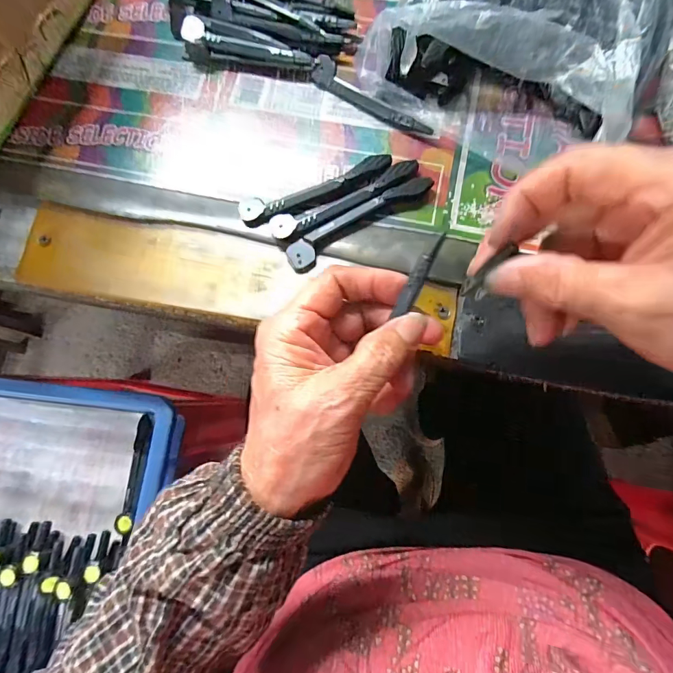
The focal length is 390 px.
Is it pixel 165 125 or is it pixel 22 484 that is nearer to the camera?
pixel 165 125

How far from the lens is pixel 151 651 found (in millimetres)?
181

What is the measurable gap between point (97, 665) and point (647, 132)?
0.459m

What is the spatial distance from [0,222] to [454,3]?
1.102ft

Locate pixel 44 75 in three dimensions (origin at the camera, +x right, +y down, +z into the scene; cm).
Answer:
(-21.8, -19.5, 29.8)

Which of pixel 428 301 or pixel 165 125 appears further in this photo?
pixel 165 125

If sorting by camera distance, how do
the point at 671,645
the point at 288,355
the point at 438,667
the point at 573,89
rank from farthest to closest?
the point at 671,645, the point at 573,89, the point at 438,667, the point at 288,355

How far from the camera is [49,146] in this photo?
0.289 metres

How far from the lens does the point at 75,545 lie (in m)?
0.374

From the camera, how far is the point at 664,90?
26.1cm

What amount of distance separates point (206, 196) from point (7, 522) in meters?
0.376

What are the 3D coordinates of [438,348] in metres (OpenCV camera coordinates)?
(0.063, 0.008, 0.241)

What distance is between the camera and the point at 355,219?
0.833 feet

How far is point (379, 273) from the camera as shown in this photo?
19.5 cm

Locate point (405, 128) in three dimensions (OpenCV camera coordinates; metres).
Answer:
(0.048, -0.145, 0.272)

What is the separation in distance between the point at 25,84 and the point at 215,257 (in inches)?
7.75

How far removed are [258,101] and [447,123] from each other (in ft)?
0.451

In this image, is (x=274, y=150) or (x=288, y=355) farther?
(x=274, y=150)

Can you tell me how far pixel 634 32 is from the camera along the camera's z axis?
24.2cm

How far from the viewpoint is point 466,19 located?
0.799 feet

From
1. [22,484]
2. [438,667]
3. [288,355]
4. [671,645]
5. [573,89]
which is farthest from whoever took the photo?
[22,484]

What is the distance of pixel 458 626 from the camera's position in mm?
239

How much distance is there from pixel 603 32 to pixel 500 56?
2.40 inches
